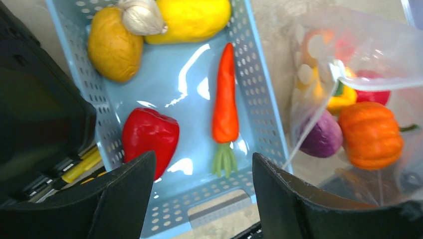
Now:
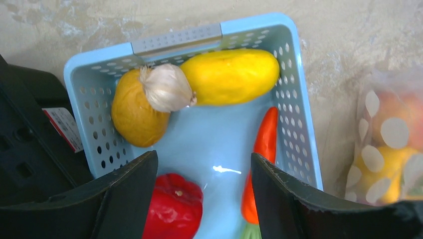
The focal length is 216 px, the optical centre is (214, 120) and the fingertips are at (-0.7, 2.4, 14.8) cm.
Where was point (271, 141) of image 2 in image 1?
[230, 69]
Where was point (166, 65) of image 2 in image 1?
out of view
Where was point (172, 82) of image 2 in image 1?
[148, 1]
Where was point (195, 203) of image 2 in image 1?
[173, 122]
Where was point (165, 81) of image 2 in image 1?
[142, 0]
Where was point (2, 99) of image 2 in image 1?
out of view
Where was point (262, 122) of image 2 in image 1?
[222, 54]
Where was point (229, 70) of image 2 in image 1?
[192, 3]
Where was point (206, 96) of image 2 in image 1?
[174, 28]
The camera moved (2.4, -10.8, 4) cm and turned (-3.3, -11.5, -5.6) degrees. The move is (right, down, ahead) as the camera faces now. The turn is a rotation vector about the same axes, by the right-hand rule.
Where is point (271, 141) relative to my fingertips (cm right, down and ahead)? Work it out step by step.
Match in image 1: (230, 69)
Lens distortion: small
Without the rotation = (230, 69) rotated by (3.3, 11.5, 5.6) degrees = (281, 57)
Disparity in y = 57 - 141 = -84 px
Pixels from centre = 57 - 120 = -63 px
Depth = (focal length * move down - pixels from centre * move ahead) / disparity = (216 * (-10.8) - (-63) * 4) / (-84) = (-2332.8 - (-252)) / (-84) = -2080.8 / (-84) = 24.8 cm
Right of the camera = (x - centre x) * depth / focal length = (271 - 214) * 24.8 / 216 = 6.5 cm
Down from the camera = (y - centre y) * depth / focal length = (141 - 120) * 24.8 / 216 = 2.4 cm
From the fingertips = (right, down, depth) - fingertips = (6.5, 2.4, 24.8) - (-0.7, 2.4, 14.8) = (7.2, 0.0, 10.0) cm
Is that point where the fingertips would close? no
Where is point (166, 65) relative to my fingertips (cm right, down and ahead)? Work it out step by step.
Match in image 1: out of view, so can't triangulate
Estimated depth ≈ 18.8 cm
Right of the camera = (x - centre x) * depth / focal length = (166 - 214) * 18.8 / 216 = -4.2 cm
Down from the camera = (y - centre y) * depth / focal length = (65 - 120) * 18.8 / 216 = -4.8 cm
From the fingertips = (right, down, depth) - fingertips = (-4.2, -4.8, 18.8) - (-0.7, 2.4, 14.8) = (-3.5, -7.2, 4.0) cm
Is that point where the fingertips would close? no
